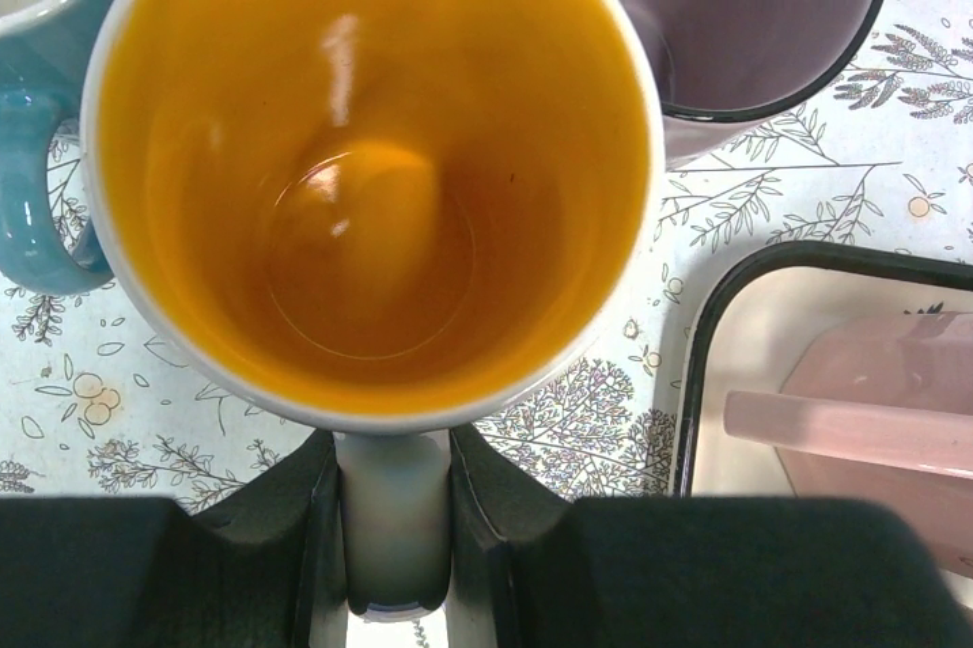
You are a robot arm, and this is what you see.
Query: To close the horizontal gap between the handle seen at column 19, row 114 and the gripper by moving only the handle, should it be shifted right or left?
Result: right
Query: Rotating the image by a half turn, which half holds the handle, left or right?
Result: right
